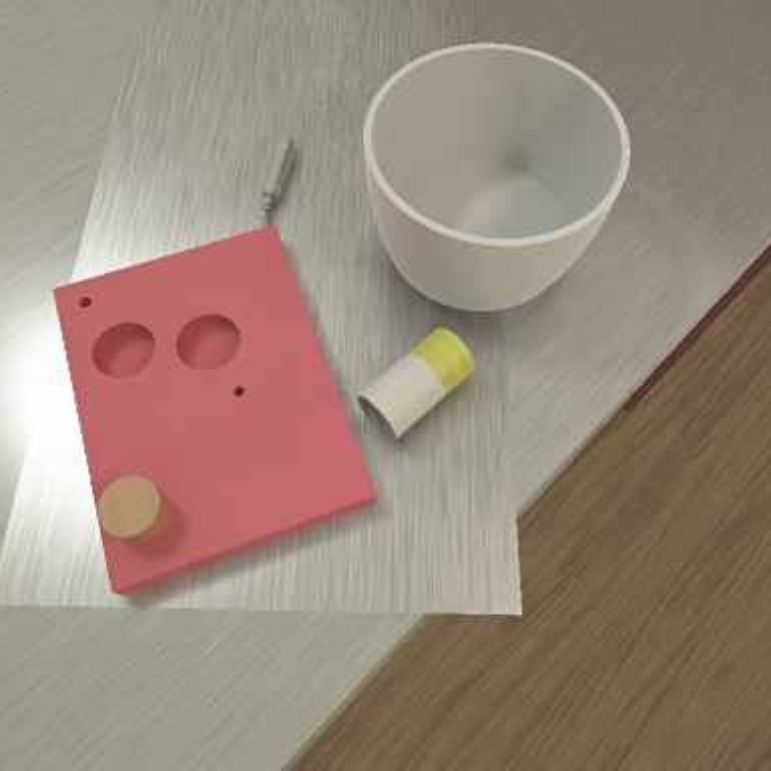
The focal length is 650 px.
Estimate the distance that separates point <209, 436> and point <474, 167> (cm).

About 20.4 centimetres

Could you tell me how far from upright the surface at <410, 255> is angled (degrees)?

About 8°

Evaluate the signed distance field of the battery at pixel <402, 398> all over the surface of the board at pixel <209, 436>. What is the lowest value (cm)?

About 0.7 centimetres

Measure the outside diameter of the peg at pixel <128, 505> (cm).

About 2.4 centimetres

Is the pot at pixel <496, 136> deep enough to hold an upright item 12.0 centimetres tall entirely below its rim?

No

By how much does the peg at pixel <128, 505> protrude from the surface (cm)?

About 1.4 centimetres

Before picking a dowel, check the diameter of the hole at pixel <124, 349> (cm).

About 2.9 centimetres

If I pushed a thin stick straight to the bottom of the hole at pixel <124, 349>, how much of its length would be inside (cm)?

About 1.1 centimetres

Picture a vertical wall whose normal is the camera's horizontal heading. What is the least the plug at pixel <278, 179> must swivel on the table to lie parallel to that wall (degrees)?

About 78°

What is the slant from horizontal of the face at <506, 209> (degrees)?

About 0°

